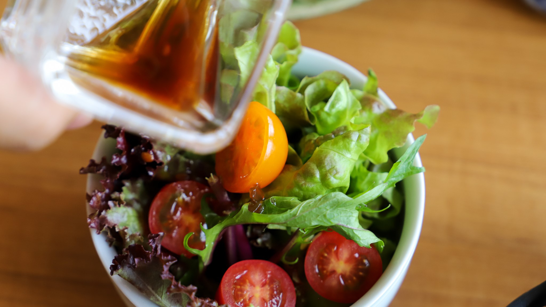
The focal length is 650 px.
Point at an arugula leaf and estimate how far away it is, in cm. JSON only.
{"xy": [297, 217], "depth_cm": 21.1}
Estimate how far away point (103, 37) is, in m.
0.233
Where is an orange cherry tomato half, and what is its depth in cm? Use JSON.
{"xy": [253, 152], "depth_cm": 22.0}
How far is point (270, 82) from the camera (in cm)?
24.1
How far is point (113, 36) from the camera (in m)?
0.234
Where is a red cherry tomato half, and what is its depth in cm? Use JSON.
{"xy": [341, 267], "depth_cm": 22.9}
